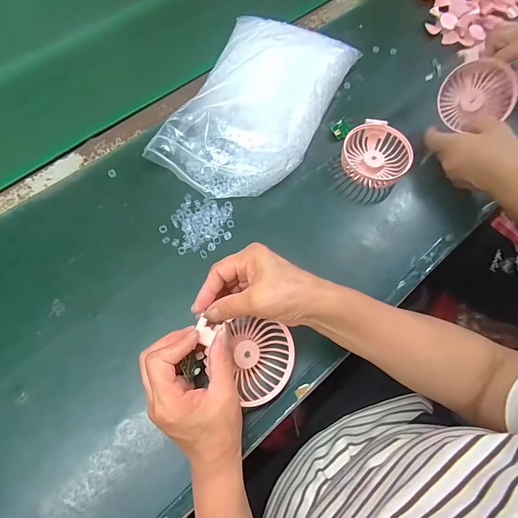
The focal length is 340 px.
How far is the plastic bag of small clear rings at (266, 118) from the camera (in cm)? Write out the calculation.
Edges: (310, 29), (196, 190)
Real size ~ 26.7 cm
Size in pixels = sqrt((310 - 196)**2 + (190 - 29)**2) = 197 px
Distance from the camera = focal length * real size / size in pixels = 340 * 26.7 / 197 = 46.1 cm
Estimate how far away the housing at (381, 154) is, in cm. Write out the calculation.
Edges: (340, 155), (413, 155)
Real size ~ 9.8 cm
Size in pixels = 413 - 340 = 73 px
Distance from the camera = focal length * real size / size in pixels = 340 * 9.8 / 73 = 45.6 cm
